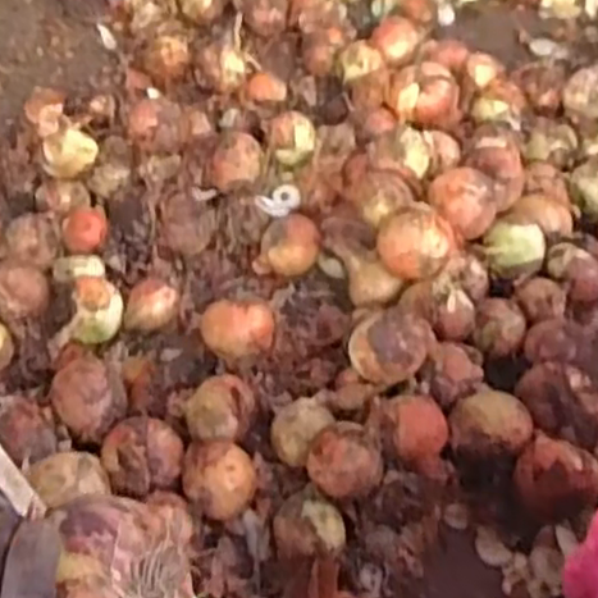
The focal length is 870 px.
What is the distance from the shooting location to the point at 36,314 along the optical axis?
3.584 feet

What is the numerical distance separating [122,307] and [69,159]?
226mm

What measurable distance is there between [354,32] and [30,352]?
0.714 meters

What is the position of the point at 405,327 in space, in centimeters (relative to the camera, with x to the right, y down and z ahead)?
(11.5, 3.0, 94.1)

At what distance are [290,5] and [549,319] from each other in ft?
2.368

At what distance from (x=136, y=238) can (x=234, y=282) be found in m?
0.144

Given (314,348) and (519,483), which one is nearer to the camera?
(519,483)

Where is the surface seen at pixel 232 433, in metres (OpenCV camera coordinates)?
(-0.073, 0.146, 0.956)

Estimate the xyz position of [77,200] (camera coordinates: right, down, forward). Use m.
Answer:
(-0.300, -0.134, 1.164)

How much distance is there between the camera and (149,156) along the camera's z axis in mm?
1179

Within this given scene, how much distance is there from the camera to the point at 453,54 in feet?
4.232

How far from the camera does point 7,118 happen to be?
1.341m

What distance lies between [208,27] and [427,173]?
0.576 m

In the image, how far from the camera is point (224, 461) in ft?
2.991

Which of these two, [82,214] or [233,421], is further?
[82,214]

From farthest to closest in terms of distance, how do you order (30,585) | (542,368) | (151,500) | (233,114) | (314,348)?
(233,114)
(314,348)
(542,368)
(151,500)
(30,585)

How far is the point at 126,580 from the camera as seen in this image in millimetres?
386

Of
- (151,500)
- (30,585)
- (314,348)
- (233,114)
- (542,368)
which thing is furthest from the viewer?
(233,114)

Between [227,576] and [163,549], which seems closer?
[163,549]

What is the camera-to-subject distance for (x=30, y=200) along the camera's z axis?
119.8 cm

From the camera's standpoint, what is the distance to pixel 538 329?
1030 millimetres

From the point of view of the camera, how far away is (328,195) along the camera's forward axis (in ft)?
3.857

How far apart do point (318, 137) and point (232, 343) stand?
0.344 meters
